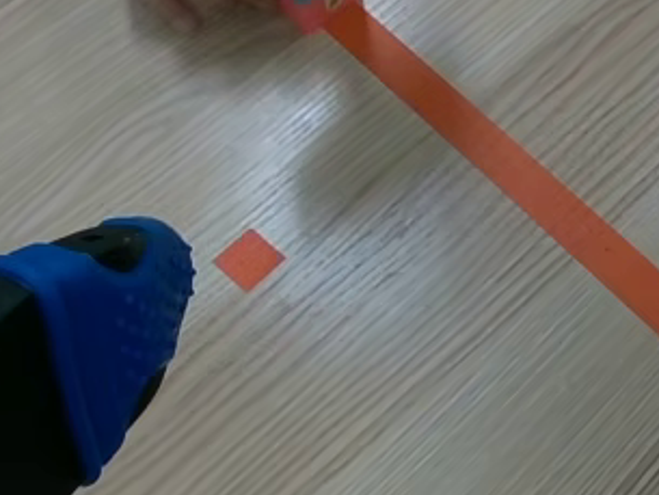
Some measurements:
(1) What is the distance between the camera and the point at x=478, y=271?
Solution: 0.321 m from the camera.
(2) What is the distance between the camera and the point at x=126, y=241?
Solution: 0.106 m from the camera.
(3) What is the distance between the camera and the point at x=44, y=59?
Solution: 0.385 m from the camera.
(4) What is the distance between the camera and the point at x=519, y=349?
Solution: 0.308 m from the camera.
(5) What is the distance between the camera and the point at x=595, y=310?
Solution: 0.310 m from the camera.
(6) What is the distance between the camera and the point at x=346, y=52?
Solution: 0.367 m from the camera.
